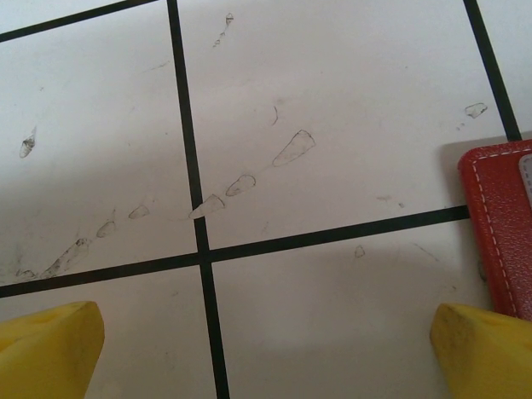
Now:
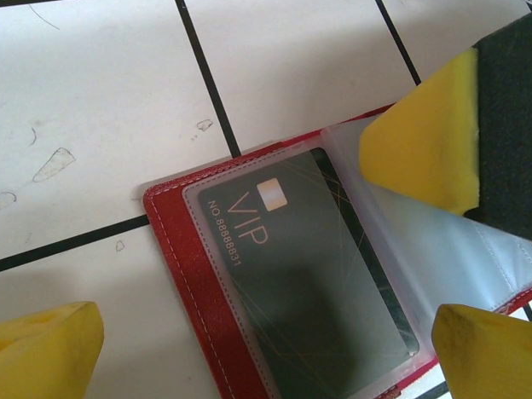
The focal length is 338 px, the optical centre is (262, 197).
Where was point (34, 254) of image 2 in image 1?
[269, 245]
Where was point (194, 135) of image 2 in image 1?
[461, 124]
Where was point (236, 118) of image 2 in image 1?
[523, 103]
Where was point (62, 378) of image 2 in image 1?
on the gripper
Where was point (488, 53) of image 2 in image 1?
moved
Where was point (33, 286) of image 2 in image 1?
[267, 280]
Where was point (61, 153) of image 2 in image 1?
[302, 136]
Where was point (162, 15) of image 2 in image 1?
out of view
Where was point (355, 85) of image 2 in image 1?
out of view
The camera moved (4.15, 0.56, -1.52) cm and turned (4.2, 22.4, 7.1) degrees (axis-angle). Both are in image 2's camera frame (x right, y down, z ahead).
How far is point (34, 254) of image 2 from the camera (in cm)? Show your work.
Match in image 1: (269, 245)
Lens distortion: small
With the camera's turn undone = (269, 245) rotated by (-4.2, -22.4, -7.1) degrees = (139, 282)
Parallax in x = 139 - 34 = 105 px
Pixels from centre = 139 - 262 = -123 px
Depth = (focal length × move right - pixels from centre × move ahead) / parallax = (338 × 4.15 - (-123) × (-1.52)) / 105 = (1402.7 - 186.96) / 105 = 1215.74 / 105 = 11.6 cm
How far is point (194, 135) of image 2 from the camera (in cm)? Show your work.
Match in image 1: (461, 124)
Lens distortion: small
With the camera's turn undone = (461, 124) rotated by (-4.2, -22.4, -7.1) degrees = (302, 144)
Parallax in x = 302 - 194 = 108 px
Pixels from centre = 302 - 262 = 40 px
Depth = (focal length × move right - pixels from centre × move ahead) / parallax = (338 × 4.15 - 40 × (-1.52)) / 108 = (1402.7 - (-60.8)) / 108 = 1463.5 / 108 = 13.6 cm
